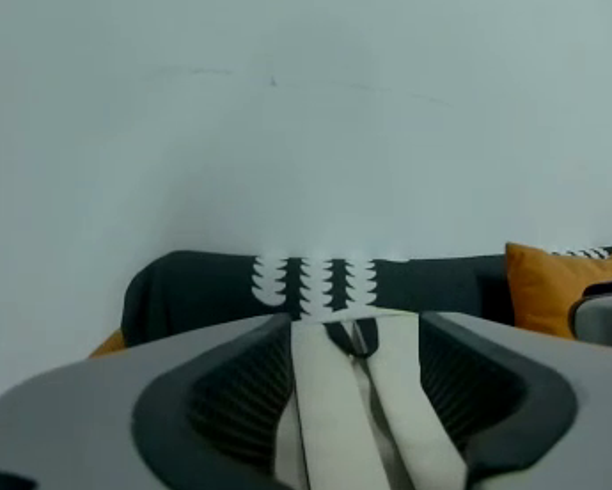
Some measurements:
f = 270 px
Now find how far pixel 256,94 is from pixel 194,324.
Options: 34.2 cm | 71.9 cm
34.2 cm

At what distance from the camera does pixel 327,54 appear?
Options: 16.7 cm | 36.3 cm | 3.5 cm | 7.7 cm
36.3 cm

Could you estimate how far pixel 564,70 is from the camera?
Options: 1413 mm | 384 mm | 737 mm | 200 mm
384 mm

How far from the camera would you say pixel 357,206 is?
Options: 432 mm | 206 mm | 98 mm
432 mm

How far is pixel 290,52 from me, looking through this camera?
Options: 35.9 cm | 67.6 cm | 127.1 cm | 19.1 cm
35.9 cm

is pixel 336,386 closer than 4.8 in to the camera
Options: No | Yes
No

